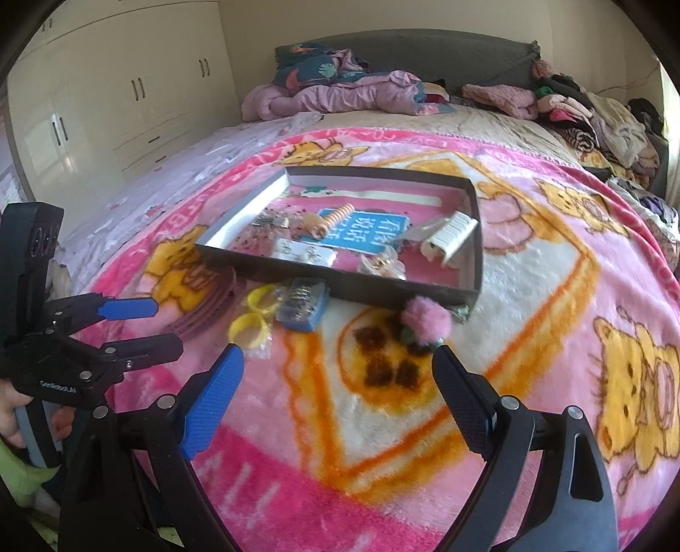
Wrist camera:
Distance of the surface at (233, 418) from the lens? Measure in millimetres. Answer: 169
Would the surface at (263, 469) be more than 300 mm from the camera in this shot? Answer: no
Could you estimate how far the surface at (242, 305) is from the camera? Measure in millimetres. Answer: 228
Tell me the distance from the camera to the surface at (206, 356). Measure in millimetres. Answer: 214
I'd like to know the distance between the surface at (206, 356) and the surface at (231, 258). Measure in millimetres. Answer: 104
